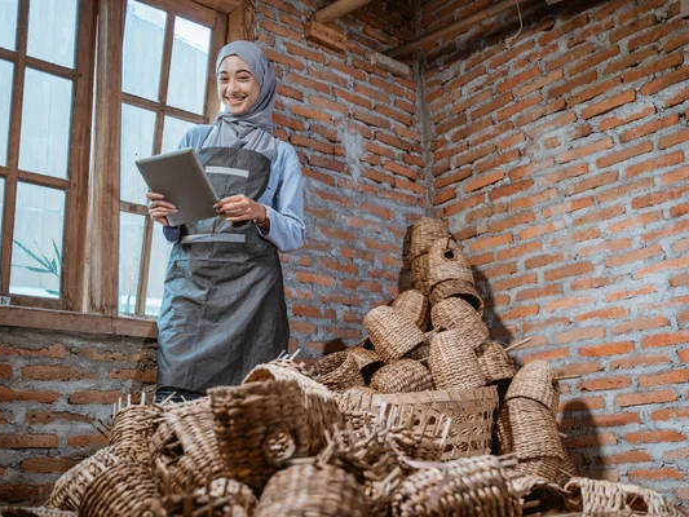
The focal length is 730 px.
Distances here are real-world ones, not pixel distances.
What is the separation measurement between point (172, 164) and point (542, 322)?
228 centimetres

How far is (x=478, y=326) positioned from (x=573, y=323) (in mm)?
523

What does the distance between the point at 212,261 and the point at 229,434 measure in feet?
5.02

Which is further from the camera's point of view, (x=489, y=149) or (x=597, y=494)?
(x=489, y=149)

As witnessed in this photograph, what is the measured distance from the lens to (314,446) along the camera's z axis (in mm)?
1602

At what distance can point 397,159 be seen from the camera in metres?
4.65

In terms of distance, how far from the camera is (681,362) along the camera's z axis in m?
3.39

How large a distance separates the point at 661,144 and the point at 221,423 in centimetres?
296

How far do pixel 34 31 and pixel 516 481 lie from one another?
9.51 ft

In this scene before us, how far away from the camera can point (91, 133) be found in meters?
3.45

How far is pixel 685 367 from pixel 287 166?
2037 mm

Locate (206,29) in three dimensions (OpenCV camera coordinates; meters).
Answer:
(-0.76, -1.26, 4.00)

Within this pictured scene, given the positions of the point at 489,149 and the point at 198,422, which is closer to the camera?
the point at 198,422

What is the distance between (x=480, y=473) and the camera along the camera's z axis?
1527 mm

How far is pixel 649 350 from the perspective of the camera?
3.50 m

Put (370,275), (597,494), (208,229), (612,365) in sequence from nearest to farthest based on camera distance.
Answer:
1. (597,494)
2. (208,229)
3. (612,365)
4. (370,275)

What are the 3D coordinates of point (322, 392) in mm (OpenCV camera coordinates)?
(-55, 334, 1818)

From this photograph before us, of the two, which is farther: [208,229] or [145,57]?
[145,57]

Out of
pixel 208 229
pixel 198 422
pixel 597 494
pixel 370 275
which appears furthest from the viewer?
pixel 370 275

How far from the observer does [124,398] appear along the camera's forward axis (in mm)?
3162

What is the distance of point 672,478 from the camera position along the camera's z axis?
131 inches

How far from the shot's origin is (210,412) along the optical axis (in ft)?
5.96

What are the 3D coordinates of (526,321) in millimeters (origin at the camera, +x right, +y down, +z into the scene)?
(1002, 345, 4025)
